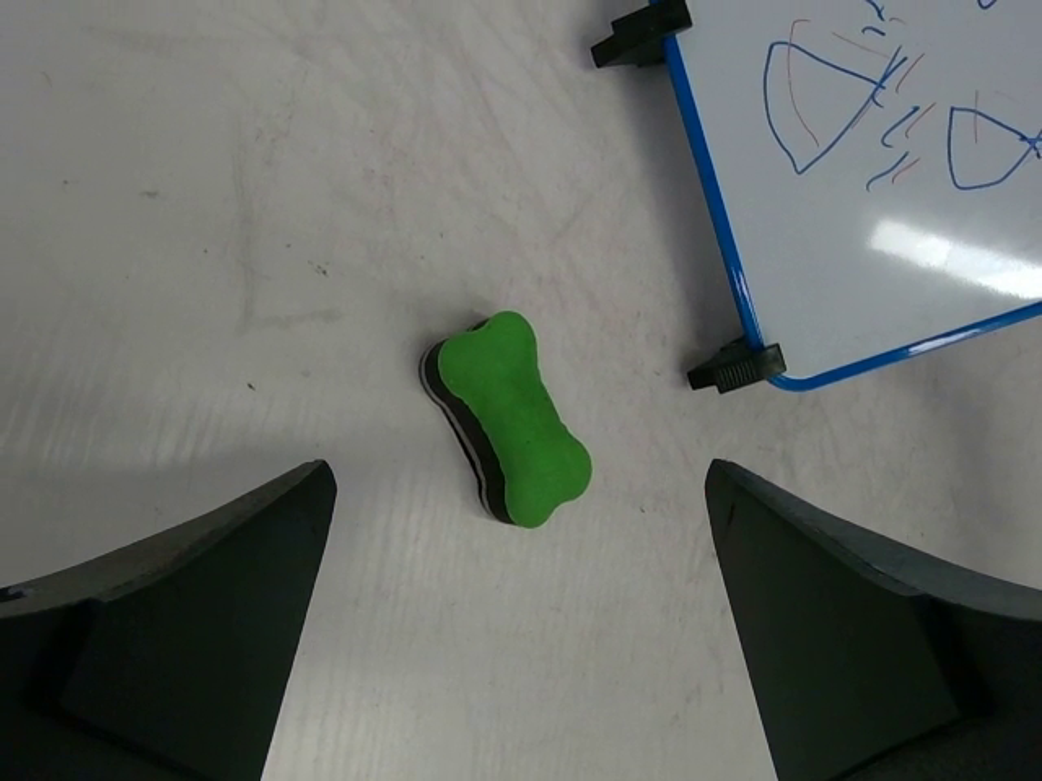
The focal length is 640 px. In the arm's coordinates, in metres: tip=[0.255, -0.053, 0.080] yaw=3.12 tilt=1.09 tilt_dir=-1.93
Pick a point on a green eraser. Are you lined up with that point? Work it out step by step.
Green eraser: at (508, 420)
Spot straight below the gripper: (398, 472)
Gap right in the picture ≈ 0.032 m
Gap up in the picture ≈ 0.018 m
Picture right, in the arm's axes = (cos(yaw), sin(yaw)) = (cos(3.12), sin(3.12)) = (-1.000, 0.022)
Picture up, in the arm's axes = (-sin(yaw), cos(yaw)) = (-0.022, -1.000)
Move = gap right × picture right + gap up × picture up = 0.032 × (-1.000, 0.022) + 0.018 × (-0.022, -1.000) = (-0.032, -0.017) m
New position = tip + move = (0.255, -0.053) + (-0.032, -0.017) = (0.223, -0.070) m
Distance to move = √((-0.032)² + (-0.017)²) = 0.036 m
Lined up (within 0.02 m)? 0.036 ≥ 0.02, so no
